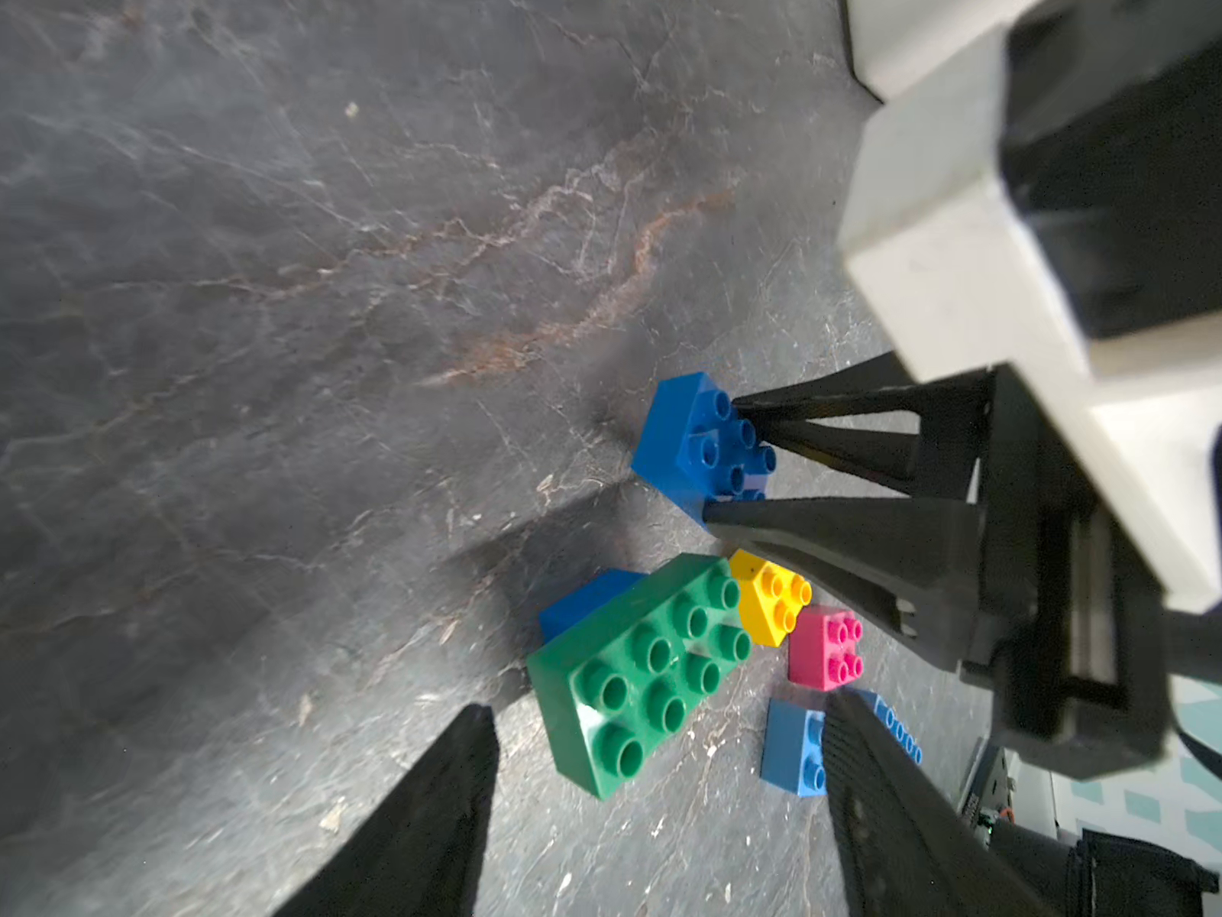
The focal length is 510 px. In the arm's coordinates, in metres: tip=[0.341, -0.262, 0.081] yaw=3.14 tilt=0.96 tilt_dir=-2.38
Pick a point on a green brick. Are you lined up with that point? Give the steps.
Green brick: pixel (623, 676)
Where the gripper would land if lowered straight down: (546, 693)
Error right in the picture ≈ 0.016 m
Error up in the picture ≈ 0.002 m
Picture right, in the arm's axes = (cos(yaw), sin(yaw)) = (cos(3.14), sin(3.14)) = (-1.000, 0.002)
Picture up, in the arm's axes = (-sin(yaw), cos(yaw)) = (-0.002, -1.000)
Move = error right * picture right + error up * picture up = 0.016 * (-1.000, 0.002) + 0.002 * (-0.002, -1.000) = (-0.016, -0.002) m
Target = tip + move = (0.341, -0.262) + (-0.016, -0.002) = (0.325, -0.264) m
Distance to move = sqrt((-0.016)^2 + (-0.002)^2) = 0.016 m
Lined up (within 0.02 m)? 0.016 < 0.02, so yes
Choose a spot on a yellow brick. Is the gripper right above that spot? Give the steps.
Yellow brick: pixel (776, 590)
Where the gripper would land if lowered straight down: (546, 693)
Error right in the picture ≈ 0.116 m
Error up in the picture ≈ 0.010 m
Picture right, in the arm's axes = (cos(yaw), sin(yaw)) = (cos(3.14), sin(3.14)) = (-1.000, 0.002)
Picture up, in the arm's axes = (-sin(yaw), cos(yaw)) = (-0.002, -1.000)
Move = error right * picture right + error up * picture up = 0.116 * (-1.000, 0.002) + 0.010 * (-0.002, -1.000) = (-0.116, -0.010) m
Target = tip + move = (0.341, -0.262) + (-0.116, -0.010) = (0.225, -0.272) m
Distance to move = sqrt((-0.116)^2 + (-0.010)^2) = 0.116 m
Lined up (within 0.02 m)? 0.116 >= 0.02, so no
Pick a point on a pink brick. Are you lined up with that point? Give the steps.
Pink brick: pixel (826, 663)
Where the gripper would land if lowered straight down: (546, 693)
Error right in the picture ≈ 0.163 m
Error up in the picture ≈ -0.026 m (measured parallel to the ground, though from here the point appears above the landing spot)
Picture right, in the arm's axes = (cos(yaw), sin(yaw)) = (cos(3.14), sin(3.14)) = (-1.000, 0.002)
Picture up, in the arm's axes = (-sin(yaw), cos(yaw)) = (-0.002, -1.000)
Move = error right * picture right + error up * picture up = 0.163 * (-1.000, 0.002) + (-0.026) * (-0.002, -1.000) = (-0.163, 0.026) m
Target = tip + move = (0.341, -0.262) + (-0.163, 0.026) = (0.178, -0.236) m
Distance to move = sqrt((-0.163)^2 + 0.026^2) = 0.165 m
Lined up (within 0.02 m)? 0.165 >= 0.02, so no
